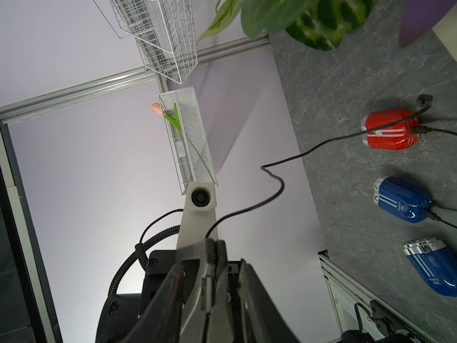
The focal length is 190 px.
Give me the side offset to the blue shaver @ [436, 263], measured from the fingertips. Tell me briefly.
Probably 0.311 m to the right.

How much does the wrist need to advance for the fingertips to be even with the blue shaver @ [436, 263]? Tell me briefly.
0.121 m or so.

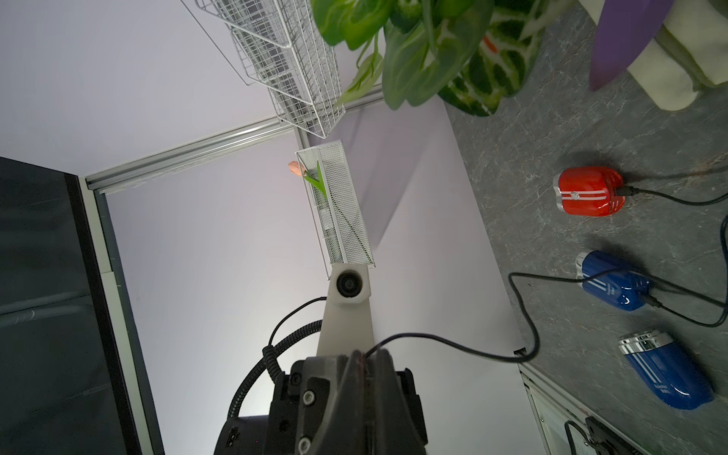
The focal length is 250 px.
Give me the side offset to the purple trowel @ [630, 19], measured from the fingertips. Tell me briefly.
Probably 0.229 m to the right.

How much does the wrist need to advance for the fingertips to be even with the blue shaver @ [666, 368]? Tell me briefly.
0.112 m or so.

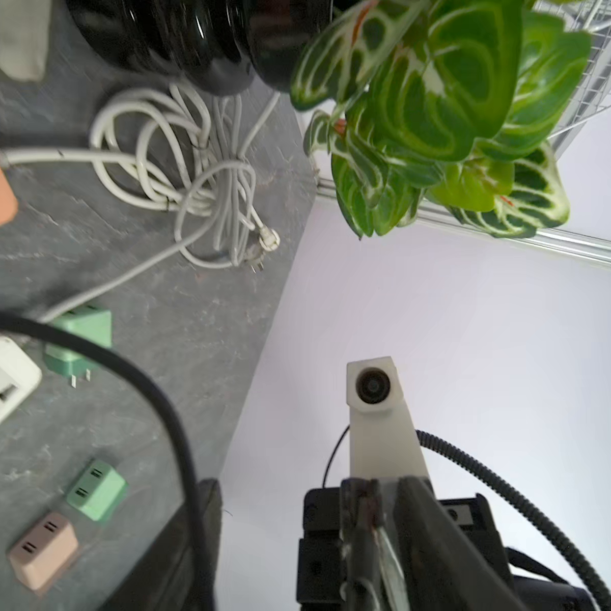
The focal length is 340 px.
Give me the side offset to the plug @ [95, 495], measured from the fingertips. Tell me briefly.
Probably 0.196 m to the left.

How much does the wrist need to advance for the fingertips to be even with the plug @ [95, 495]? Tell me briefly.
0.150 m or so.

